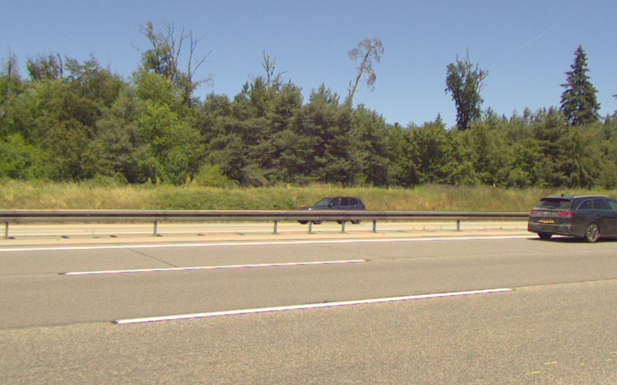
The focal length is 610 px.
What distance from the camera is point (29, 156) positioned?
207 ft

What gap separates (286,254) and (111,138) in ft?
156

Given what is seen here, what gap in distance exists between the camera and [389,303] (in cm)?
766

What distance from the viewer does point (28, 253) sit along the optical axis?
1113 cm

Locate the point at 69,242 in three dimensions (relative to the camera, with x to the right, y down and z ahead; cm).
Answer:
(-533, 106, 1323)

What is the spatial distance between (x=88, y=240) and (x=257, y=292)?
7.25m

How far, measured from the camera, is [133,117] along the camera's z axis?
191 feet

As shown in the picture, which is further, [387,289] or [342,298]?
[387,289]

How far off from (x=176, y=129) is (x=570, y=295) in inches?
2187

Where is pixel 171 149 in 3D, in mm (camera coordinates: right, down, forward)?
(-13185, -4007, 57500)

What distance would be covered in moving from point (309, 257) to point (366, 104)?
6521 cm

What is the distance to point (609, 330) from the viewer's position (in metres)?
6.59

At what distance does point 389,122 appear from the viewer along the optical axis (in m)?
77.5

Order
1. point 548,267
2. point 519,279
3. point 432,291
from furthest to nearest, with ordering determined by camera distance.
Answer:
point 548,267, point 519,279, point 432,291

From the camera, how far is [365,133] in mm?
74116

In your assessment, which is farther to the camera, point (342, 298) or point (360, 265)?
point (360, 265)

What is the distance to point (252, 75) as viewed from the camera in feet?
236

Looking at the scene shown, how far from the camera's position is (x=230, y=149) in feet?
216

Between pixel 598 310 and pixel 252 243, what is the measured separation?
814cm

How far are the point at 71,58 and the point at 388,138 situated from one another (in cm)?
3953

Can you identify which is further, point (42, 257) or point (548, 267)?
point (548, 267)

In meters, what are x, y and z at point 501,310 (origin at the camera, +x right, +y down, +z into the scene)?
(2.32, 1.37, 7.50)

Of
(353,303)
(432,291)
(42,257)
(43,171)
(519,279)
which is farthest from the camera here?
(43,171)
